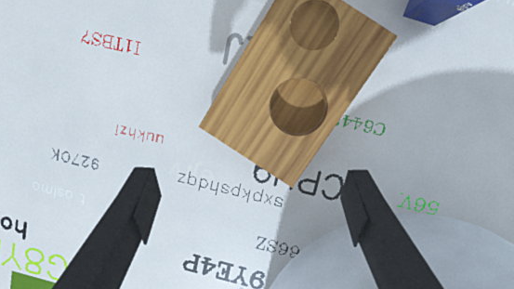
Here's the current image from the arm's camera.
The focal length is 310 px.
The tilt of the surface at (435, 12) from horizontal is 90°.
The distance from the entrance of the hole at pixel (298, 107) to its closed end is 0.020 m.
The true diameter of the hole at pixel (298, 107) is 0.035 m.
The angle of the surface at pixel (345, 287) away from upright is 0°.
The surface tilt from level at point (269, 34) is 0°.
